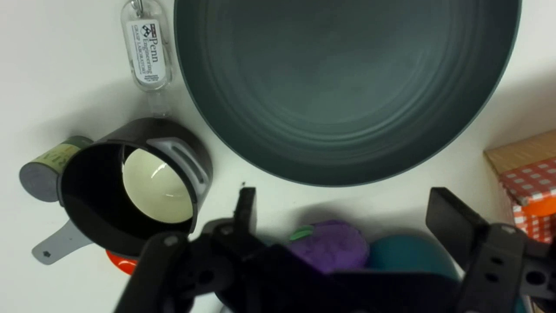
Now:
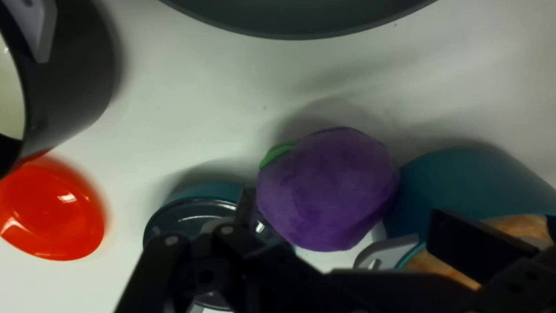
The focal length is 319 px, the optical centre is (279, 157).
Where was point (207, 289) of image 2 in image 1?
on the gripper
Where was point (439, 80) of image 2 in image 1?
[395, 198]
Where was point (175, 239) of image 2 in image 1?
on the gripper
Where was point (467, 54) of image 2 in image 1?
[410, 187]
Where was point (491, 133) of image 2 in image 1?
[424, 227]
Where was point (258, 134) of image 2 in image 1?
[289, 216]
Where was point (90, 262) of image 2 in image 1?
hidden
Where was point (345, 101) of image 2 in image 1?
[342, 203]
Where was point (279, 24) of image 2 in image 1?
[310, 176]
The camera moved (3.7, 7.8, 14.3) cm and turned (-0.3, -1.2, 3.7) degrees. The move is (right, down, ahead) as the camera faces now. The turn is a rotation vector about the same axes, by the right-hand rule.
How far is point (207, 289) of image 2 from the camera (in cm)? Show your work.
Match in image 1: it moves with the camera, so can't triangulate
Depth by eye ≈ 11.7 cm
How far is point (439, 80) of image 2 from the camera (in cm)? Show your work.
Match in image 1: (395, 198)
Lens distortion: small
With the camera's turn undone = (395, 198) rotated by (0.3, 1.2, -3.7) degrees = (405, 189)
Parallax in y = 189 − 80 = 109 px
Pixels from centre = 189 − 157 = 32 px
Depth = (focal length × move down − pixels from centre × move ahead) / parallax = (319 × 7.8 − 32 × 14.3) / 109 = (2488.2 − 457.6) / 109 = 2030.6 / 109 = 18.6 cm
